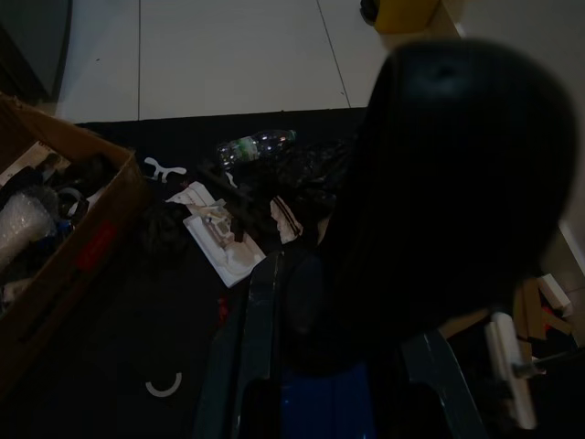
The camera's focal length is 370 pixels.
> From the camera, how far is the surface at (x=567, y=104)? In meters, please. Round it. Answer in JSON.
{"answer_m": 0.07}
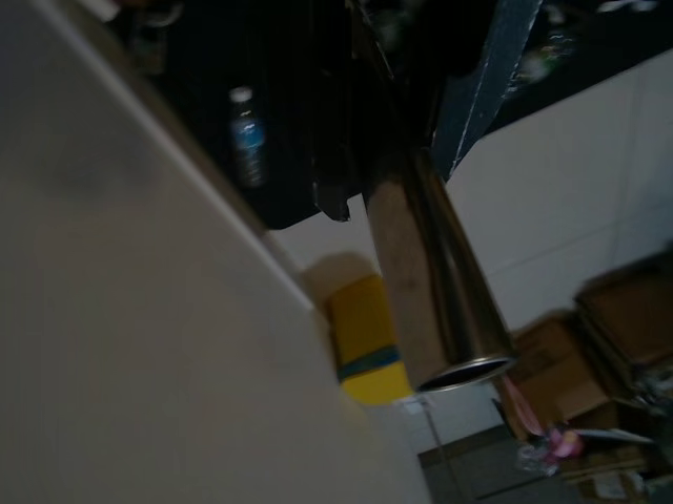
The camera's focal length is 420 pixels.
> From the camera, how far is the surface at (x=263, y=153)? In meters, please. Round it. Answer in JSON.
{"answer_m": 0.67}
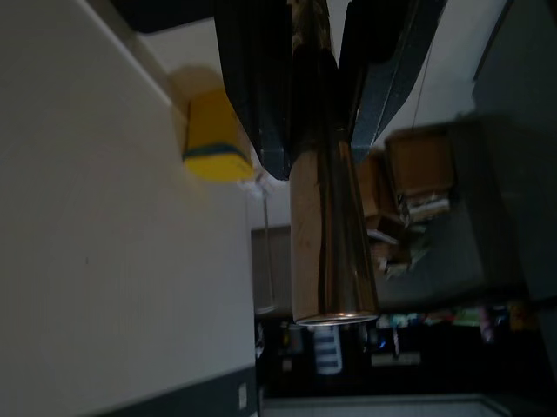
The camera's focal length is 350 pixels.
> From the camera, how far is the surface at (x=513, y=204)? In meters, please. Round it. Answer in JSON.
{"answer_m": 0.93}
